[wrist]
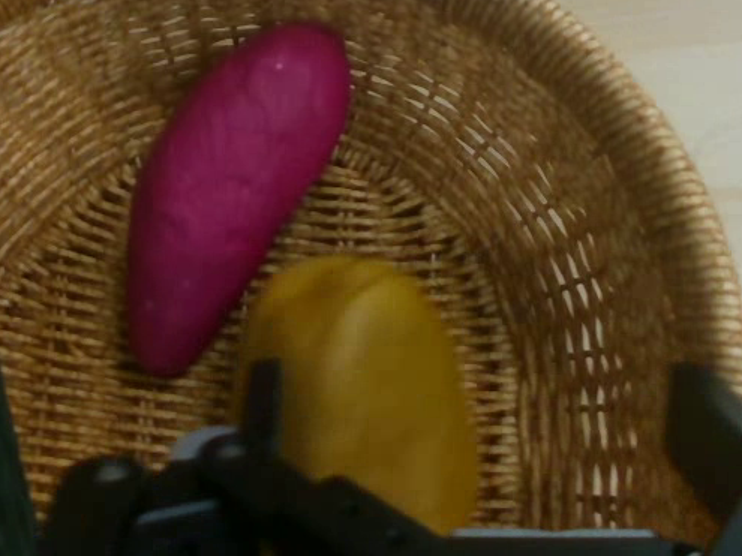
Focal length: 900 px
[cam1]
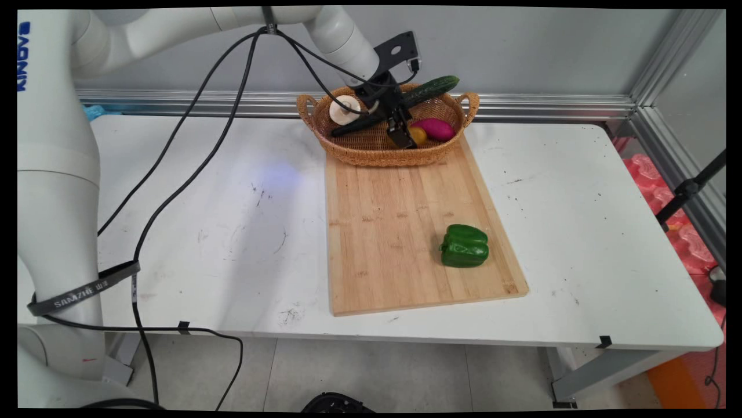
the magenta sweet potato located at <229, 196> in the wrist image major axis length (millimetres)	104
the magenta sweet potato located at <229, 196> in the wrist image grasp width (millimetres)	44
